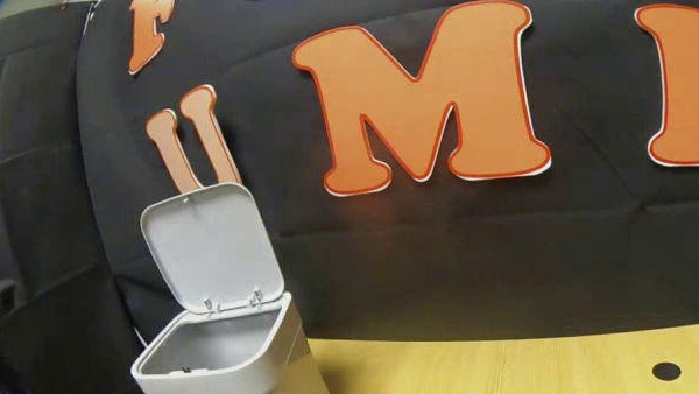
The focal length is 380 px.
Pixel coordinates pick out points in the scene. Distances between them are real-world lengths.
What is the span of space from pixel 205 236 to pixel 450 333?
18.59 inches

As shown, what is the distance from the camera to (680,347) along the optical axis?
0.384 metres

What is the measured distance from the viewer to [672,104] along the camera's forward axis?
36.1 centimetres

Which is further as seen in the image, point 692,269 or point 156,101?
point 156,101

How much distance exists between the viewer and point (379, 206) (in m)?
0.611

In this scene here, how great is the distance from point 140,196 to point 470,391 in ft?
2.952

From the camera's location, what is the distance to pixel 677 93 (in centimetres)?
35.3

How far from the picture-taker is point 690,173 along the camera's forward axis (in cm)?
37.2

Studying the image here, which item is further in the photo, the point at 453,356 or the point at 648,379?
the point at 453,356

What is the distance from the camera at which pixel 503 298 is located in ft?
1.850

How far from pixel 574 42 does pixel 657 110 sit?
6.20 inches

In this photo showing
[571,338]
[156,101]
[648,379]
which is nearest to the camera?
[648,379]

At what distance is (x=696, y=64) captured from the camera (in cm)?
32.4

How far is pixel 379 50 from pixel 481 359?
60.8 cm

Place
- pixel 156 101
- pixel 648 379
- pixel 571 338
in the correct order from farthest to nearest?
pixel 156 101 → pixel 571 338 → pixel 648 379

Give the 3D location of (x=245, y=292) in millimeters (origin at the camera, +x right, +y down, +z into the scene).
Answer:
(-160, 150, 526)

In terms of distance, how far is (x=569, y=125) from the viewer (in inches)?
17.48

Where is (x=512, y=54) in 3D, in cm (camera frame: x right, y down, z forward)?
(20.5, -23.3, 44.9)

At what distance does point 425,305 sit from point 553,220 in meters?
0.289

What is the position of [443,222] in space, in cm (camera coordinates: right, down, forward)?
(14.6, 4.3, 57.0)

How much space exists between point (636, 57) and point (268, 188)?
25.56 inches

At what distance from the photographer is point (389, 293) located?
65.8 centimetres
